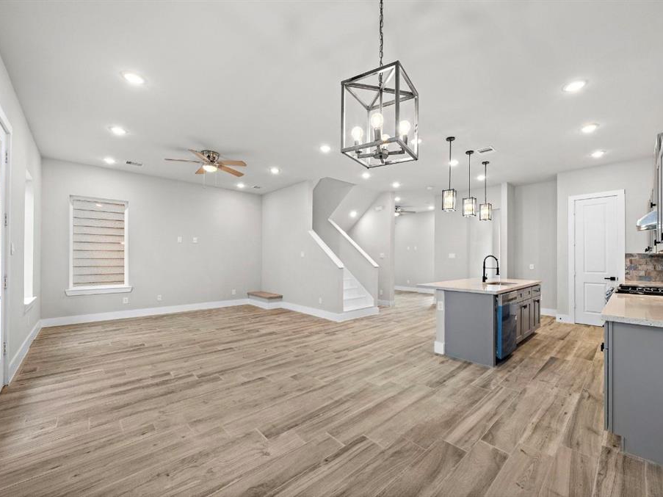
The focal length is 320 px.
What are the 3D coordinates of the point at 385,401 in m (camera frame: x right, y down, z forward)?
(0.48, 1.32, 2.77)

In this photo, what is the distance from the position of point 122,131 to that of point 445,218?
6720 mm

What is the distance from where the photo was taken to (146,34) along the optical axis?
2449mm

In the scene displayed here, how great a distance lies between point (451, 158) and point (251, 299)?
18.5ft

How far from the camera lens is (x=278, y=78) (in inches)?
117

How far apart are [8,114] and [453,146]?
5015 mm

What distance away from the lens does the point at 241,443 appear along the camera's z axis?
7.21ft

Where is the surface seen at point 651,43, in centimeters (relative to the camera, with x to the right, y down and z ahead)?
(239, -153, 228)

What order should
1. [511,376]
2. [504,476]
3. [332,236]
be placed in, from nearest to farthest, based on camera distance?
[504,476] < [511,376] < [332,236]

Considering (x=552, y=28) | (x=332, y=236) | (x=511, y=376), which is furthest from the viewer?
(x=332, y=236)

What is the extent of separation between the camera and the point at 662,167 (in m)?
2.27

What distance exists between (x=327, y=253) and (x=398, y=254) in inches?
238

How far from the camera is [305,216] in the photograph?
6953 mm

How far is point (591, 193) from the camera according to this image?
554 cm

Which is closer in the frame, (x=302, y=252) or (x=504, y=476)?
(x=504, y=476)

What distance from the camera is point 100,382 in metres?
3.29

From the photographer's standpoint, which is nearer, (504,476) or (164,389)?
(504,476)

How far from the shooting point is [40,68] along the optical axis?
298cm

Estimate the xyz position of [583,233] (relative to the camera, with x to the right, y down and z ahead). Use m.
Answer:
(4.59, -0.27, 5.62)

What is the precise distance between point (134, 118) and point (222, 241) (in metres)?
4.09

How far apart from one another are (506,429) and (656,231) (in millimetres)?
2263

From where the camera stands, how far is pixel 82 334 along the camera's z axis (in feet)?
17.0

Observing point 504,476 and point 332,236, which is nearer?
point 504,476
